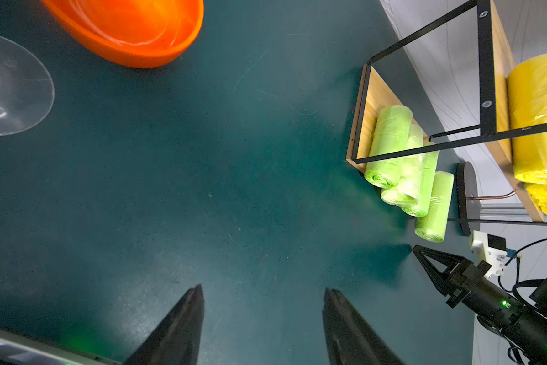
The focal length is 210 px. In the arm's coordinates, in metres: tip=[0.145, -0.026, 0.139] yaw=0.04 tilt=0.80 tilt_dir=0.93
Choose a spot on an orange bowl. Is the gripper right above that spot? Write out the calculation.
Orange bowl: pixel (141, 28)
Spot straight below the gripper: (191, 252)
Gap right in the picture ≈ -0.054 m
Gap up in the picture ≈ 0.191 m
Picture right, in the arm's axes = (cos(yaw), sin(yaw)) = (cos(0.04), sin(0.04)) = (0.999, 0.040)
Picture up, in the arm's axes = (-sin(yaw), cos(yaw)) = (-0.040, 0.999)
Move = gap right × picture right + gap up × picture up = -0.054 × (0.999, 0.040) + 0.191 × (-0.040, 0.999) = (-0.062, 0.189) m
Target = tip + move = (0.145, -0.026) + (-0.062, 0.189) = (0.083, 0.163) m
Length of the move = √((-0.062)² + 0.189²) = 0.199 m
Lined up (within 0.02 m)? 0.199 ≥ 0.02, so no
